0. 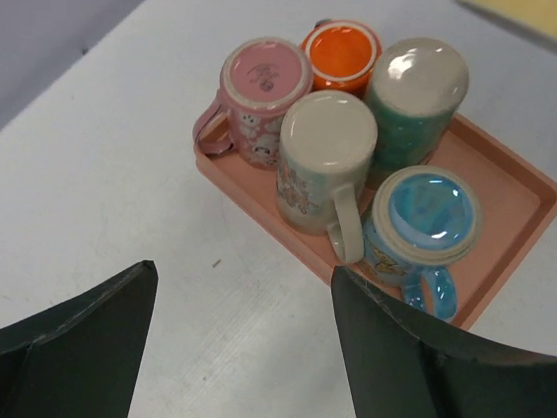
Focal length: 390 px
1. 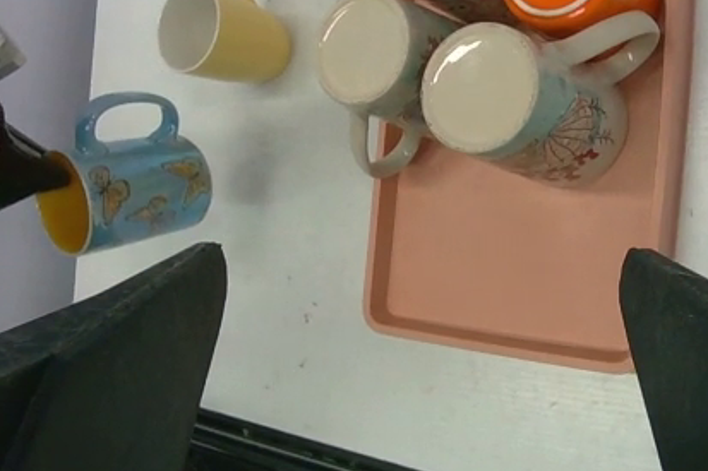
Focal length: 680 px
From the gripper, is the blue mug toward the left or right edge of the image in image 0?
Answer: right
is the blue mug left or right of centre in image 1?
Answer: left
